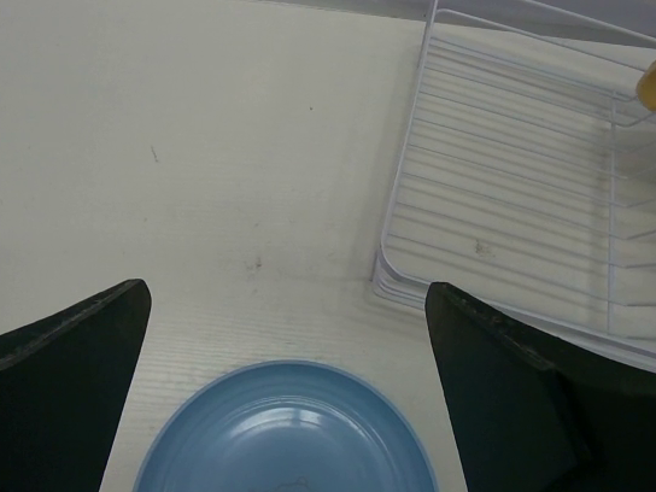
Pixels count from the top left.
Q1. Depth comparison between the rack at [516, 181] and the surface at [409, 0]: which is farther?
Options: the rack at [516, 181] | the surface at [409, 0]
A1. the surface at [409, 0]

Q2. How far off is the blue plate at [286, 446] from whoever took this picture?
Options: 0.60m | 0.33m
A2. 0.33m

Q3. Please compare the surface at [135, 351] and the surface at [508, 33] and say which is nearer to the camera.
Options: the surface at [508, 33] | the surface at [135, 351]
A3. the surface at [135, 351]

Q4. What's the depth of the surface at [515, 9] in this frame?
Options: 1.04m | 1.47m | 0.73m | 0.52m
A4. 0.52m

Q5. Tell me the distance between the rack at [516, 181] and the surface at [409, 0].
Options: 0.91m | 0.24m | 0.12m | 0.46m
A5. 0.24m

Q6. what is distance of the surface at [249, 350] to the camera
Options: 0.35m | 0.17m
A6. 0.35m

Q7. So how far away from us is the surface at [509, 393] in this picture?
Options: 0.05m | 0.09m | 0.16m
A7. 0.09m

Q8. Please report the distance between the lens and the surface at [538, 204].
Options: 0.11m | 0.44m | 0.22m
A8. 0.44m

